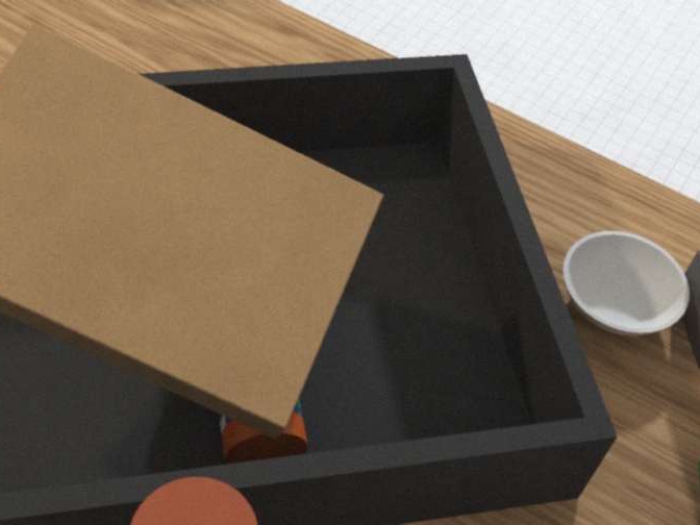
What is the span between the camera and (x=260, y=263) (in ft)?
1.752

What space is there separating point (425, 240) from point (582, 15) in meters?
1.422

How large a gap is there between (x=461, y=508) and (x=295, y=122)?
29.2 centimetres

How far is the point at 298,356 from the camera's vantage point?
0.521 metres

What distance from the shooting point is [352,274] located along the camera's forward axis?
658mm

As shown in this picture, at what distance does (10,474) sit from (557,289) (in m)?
0.325

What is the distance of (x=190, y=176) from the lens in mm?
541

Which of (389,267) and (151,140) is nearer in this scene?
(151,140)

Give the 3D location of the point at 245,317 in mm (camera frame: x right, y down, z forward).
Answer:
(-55, 29, 521)

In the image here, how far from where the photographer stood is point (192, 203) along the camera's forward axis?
21.08 inches

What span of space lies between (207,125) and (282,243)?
8.0cm

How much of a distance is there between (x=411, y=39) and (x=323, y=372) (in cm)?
135.8

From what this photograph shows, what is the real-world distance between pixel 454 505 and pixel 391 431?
2.42 inches

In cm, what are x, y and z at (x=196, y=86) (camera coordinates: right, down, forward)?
(-10.1, -11.5, 65.4)

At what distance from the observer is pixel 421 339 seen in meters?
0.632

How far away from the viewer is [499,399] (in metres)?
0.610

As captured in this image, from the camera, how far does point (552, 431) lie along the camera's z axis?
1.695 ft

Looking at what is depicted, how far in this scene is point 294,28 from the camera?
0.811 metres

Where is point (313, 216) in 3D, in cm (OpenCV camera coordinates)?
(-2.0, -2.6, 55.2)
